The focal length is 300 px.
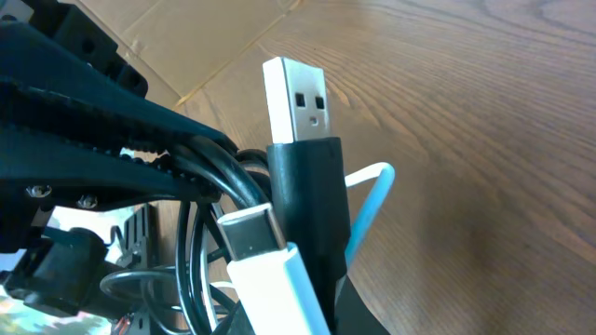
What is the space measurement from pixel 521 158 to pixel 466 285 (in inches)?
5.21

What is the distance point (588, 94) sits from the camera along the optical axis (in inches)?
11.22

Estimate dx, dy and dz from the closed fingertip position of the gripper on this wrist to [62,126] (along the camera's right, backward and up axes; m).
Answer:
(-0.075, -0.002, 0.048)

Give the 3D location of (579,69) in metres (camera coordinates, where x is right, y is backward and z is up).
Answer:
(0.288, -0.304, 0.098)

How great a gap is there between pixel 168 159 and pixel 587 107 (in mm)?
365

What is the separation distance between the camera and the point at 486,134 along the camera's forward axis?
12.42 inches

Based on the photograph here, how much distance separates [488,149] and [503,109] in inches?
2.16

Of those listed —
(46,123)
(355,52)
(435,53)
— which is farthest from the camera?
(355,52)

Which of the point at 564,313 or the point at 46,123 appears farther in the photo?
the point at 564,313

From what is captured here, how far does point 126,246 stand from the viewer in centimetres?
51.1

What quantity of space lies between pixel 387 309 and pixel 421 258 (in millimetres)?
55

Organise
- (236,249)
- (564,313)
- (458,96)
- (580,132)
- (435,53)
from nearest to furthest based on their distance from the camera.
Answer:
(236,249) < (564,313) < (580,132) < (458,96) < (435,53)

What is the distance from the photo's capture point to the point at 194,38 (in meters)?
0.80

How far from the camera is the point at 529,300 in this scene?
220 mm

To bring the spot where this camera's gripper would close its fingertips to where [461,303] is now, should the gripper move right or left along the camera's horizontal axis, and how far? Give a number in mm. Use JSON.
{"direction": "right", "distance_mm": 133}

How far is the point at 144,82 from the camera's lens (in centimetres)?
16.2

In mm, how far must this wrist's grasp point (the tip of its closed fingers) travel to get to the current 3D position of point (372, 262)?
226

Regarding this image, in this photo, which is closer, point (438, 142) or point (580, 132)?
point (580, 132)

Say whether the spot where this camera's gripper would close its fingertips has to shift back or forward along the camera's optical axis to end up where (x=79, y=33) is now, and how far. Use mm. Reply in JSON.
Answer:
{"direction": "forward", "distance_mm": 39}

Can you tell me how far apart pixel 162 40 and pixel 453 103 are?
0.72 m

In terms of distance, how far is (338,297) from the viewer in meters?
0.08

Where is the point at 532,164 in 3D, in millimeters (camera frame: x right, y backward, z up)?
(217, -274, 1)

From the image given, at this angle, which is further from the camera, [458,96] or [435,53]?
[435,53]

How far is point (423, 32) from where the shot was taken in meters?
0.47

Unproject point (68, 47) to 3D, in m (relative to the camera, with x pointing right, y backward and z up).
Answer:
(-0.099, -0.131, 0.052)

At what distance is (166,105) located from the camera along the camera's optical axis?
0.86 meters

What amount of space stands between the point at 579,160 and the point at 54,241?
20.83 inches
